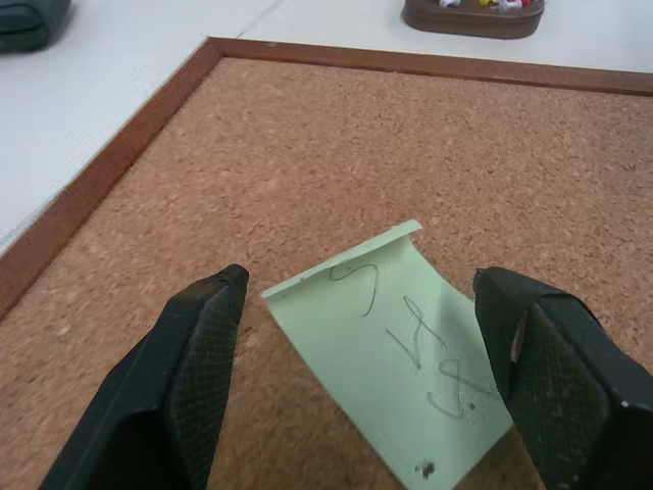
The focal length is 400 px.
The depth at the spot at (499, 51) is 0.241m.
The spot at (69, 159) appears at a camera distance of 0.195m.
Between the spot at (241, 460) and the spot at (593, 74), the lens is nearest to the spot at (241, 460).
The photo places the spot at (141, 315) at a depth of 0.122m.
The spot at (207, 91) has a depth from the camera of 0.205m.
